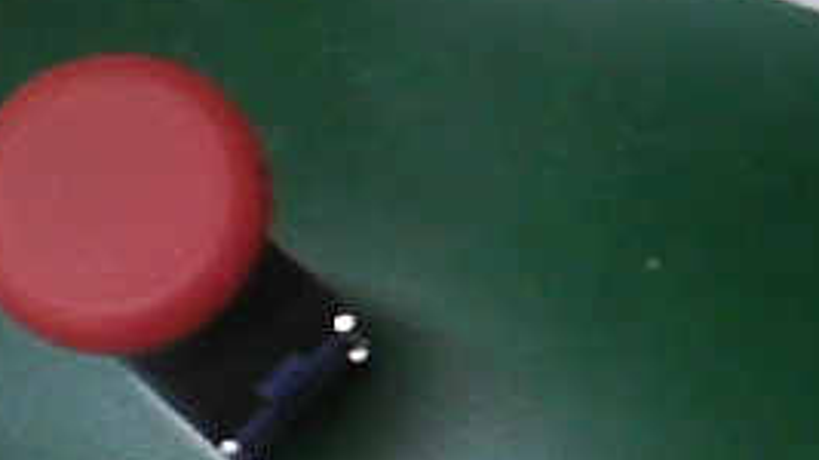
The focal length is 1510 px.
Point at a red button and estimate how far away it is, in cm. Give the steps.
Position in the image: (111, 185)
Opposite edges: (113, 56), (113, 351)
Size in the image = 351 - 56 = 295 px
Real size ≈ 3.4 cm
Depth = focal length · real size / size in the image = 1510 · 3.4 / 295 = 17.4 cm
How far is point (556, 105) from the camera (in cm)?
25.9
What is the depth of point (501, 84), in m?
0.261
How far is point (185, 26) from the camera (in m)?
0.267
